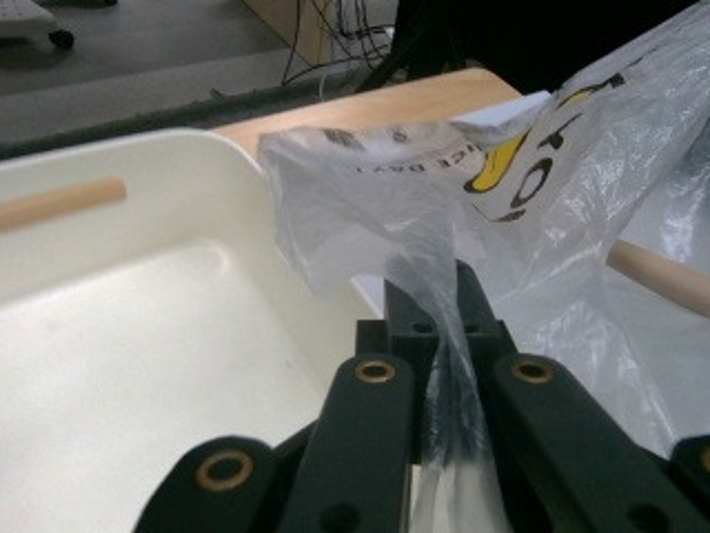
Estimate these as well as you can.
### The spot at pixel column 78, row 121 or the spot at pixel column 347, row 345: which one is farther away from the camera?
The spot at pixel column 78, row 121.

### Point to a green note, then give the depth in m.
Green note not found.

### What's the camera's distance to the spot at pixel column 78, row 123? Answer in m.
1.302 metres.

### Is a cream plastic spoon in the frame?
No.

